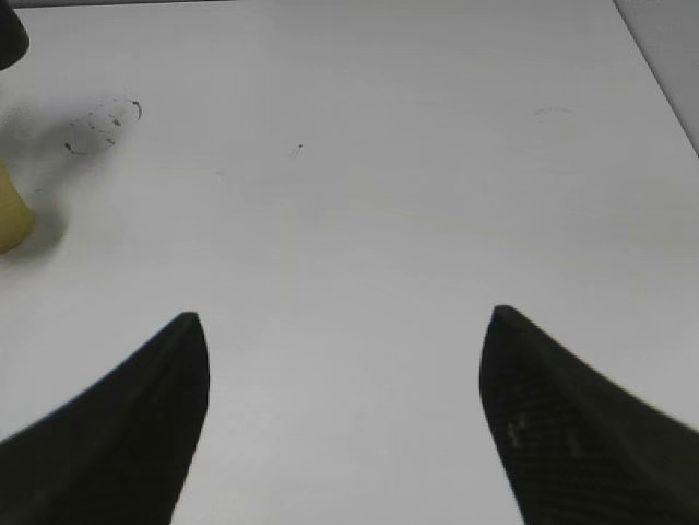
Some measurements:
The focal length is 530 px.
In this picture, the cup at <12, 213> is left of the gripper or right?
left

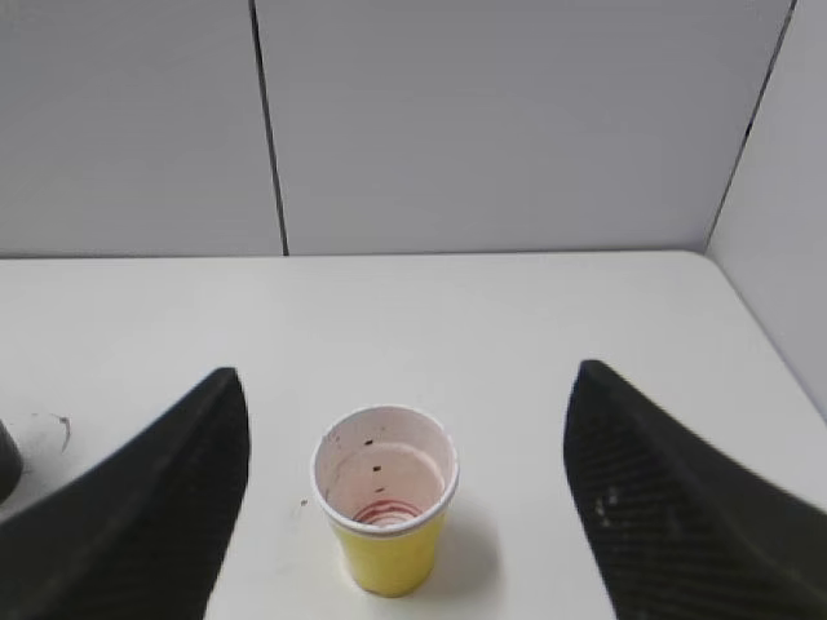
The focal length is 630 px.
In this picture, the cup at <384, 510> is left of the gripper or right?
left

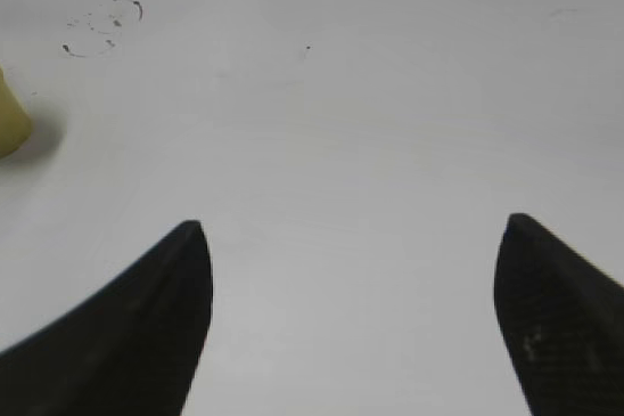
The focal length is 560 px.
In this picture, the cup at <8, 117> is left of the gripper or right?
left

